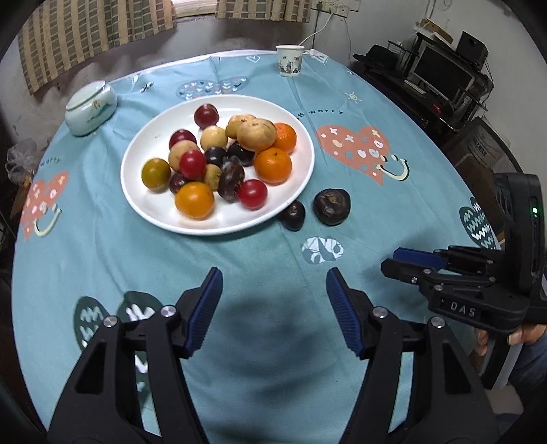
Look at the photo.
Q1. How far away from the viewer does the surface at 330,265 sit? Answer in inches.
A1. 8.5 in.

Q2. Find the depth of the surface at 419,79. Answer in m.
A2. I'd estimate 0.998 m.

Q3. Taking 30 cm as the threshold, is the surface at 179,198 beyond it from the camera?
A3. Nope

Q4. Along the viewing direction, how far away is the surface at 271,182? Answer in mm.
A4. Its depth is about 244 mm.

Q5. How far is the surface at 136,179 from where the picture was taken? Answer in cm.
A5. About 22.4 cm.

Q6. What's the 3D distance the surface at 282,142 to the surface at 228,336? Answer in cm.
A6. I get 22.7 cm.

